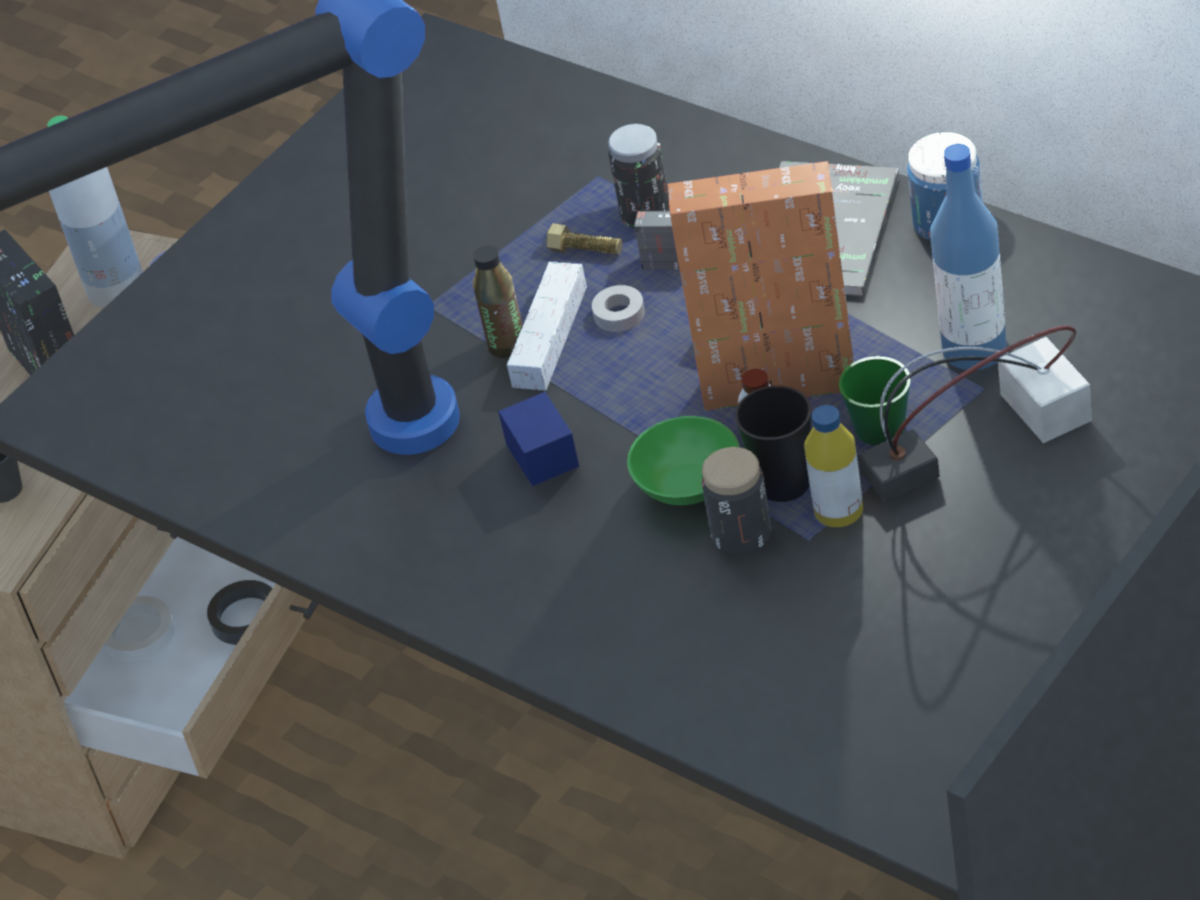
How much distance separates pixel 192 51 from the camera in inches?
230.47

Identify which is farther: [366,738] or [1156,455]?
[366,738]

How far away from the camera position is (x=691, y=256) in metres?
3.45

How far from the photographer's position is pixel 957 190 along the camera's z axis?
3.44m

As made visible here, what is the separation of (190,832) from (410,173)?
1099 mm

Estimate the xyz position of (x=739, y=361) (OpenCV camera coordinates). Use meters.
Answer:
(0.161, -0.102, 3.570)

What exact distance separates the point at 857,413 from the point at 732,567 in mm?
232

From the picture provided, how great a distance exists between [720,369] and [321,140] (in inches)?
31.14

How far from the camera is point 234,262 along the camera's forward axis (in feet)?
12.94

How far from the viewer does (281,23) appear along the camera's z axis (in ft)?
19.27

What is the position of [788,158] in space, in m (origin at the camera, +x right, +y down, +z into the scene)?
(0.240, -0.370, 3.925)

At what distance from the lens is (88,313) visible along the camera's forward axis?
4.46 meters

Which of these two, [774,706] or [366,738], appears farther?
[366,738]

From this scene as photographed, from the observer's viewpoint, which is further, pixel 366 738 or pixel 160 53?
pixel 160 53

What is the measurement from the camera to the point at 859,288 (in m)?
3.72

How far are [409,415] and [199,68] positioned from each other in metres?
0.53

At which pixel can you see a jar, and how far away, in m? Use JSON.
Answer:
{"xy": [735, 500], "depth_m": 3.390}

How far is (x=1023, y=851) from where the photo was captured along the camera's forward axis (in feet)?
10.24
